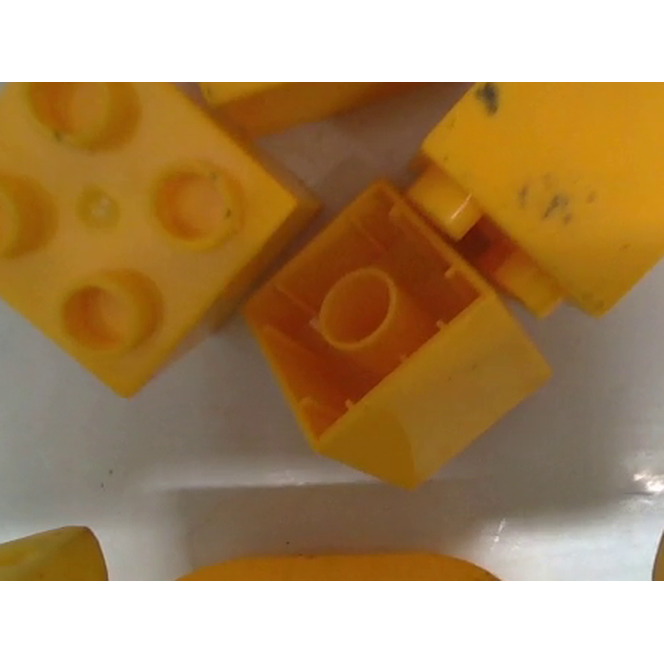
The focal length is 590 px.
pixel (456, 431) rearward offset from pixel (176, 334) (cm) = 2.2
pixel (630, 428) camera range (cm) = 10.8
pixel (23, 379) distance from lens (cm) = 11.3
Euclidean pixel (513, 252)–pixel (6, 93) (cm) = 6.2
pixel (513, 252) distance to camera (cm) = 7.6
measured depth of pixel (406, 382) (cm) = 7.8
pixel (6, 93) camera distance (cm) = 6.5
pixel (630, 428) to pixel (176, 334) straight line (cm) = 8.5
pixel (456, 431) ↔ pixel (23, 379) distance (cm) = 8.1
